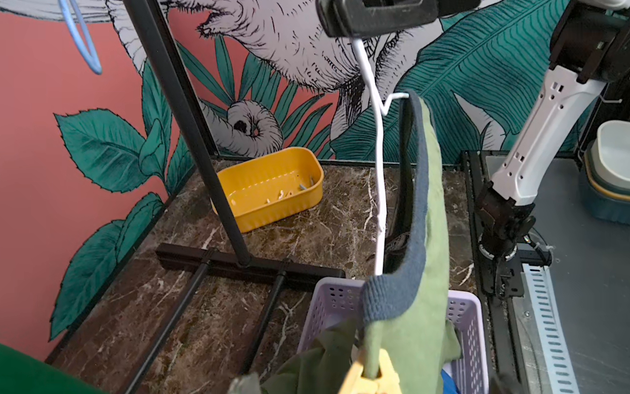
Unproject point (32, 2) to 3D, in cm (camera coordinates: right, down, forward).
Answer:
(-44.7, -29.5, 62.7)

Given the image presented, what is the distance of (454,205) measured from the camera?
28.40 inches

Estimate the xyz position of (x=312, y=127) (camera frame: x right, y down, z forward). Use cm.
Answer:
(0.1, -17.9, 92.7)

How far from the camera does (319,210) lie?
0.781 metres

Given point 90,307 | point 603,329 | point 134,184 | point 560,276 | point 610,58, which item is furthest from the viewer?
point 134,184

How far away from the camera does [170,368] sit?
1.906ft

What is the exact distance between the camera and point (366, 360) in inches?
4.63

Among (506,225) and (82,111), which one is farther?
(82,111)

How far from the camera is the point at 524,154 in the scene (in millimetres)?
449

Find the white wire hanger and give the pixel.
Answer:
(380, 180)

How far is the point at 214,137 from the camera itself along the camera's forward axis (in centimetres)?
103.9

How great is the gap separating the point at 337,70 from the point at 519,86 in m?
0.424

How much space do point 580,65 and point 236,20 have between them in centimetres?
69.4

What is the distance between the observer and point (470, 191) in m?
0.740

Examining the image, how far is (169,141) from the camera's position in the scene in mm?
904

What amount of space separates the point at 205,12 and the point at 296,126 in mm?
313

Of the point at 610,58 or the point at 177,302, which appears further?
the point at 177,302

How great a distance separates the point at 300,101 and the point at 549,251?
665mm
